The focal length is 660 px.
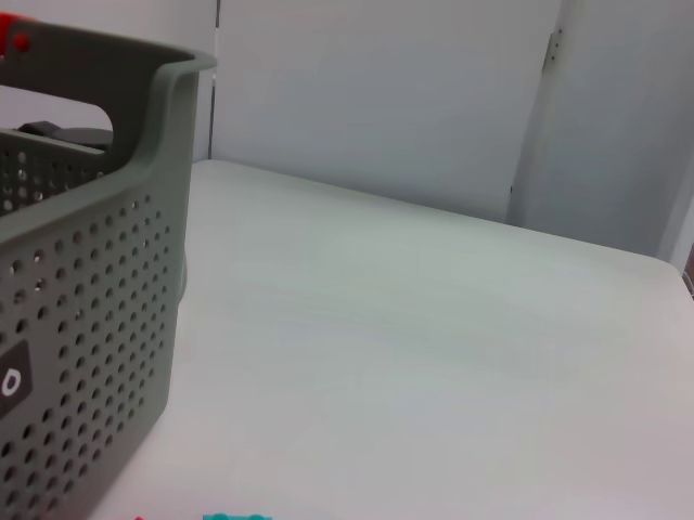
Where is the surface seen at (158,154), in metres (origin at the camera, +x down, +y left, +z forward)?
(-0.043, 0.071, 0.260)

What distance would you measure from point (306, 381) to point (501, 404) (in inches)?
5.03

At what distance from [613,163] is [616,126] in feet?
0.15

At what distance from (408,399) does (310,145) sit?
49.9 centimetres

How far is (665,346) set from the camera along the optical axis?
0.55 m

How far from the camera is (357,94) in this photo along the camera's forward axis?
0.82m

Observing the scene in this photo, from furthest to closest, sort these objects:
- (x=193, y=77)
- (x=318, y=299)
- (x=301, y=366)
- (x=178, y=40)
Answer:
1. (x=178, y=40)
2. (x=318, y=299)
3. (x=301, y=366)
4. (x=193, y=77)

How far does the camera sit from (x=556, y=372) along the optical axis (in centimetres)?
48.3

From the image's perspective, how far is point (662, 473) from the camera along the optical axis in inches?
15.30

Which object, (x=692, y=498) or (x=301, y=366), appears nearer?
(x=692, y=498)

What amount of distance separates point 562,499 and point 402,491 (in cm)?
8.7

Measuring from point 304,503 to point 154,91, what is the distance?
20.3 centimetres

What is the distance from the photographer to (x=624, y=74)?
77.0cm

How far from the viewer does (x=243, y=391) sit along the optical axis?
403 millimetres

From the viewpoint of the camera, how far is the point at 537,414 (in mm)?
429

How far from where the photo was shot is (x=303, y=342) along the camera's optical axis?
469 mm

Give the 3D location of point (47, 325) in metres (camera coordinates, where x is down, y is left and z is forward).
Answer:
(0.020, 0.098, 0.223)

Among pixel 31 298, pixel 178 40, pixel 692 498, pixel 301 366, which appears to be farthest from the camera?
pixel 178 40

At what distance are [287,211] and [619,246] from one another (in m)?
0.43

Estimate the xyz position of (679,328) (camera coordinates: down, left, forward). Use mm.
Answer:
(56, -299, 588)

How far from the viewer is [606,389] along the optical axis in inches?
18.57

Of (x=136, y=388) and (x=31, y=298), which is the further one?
(x=136, y=388)

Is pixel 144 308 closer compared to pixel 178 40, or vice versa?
pixel 144 308
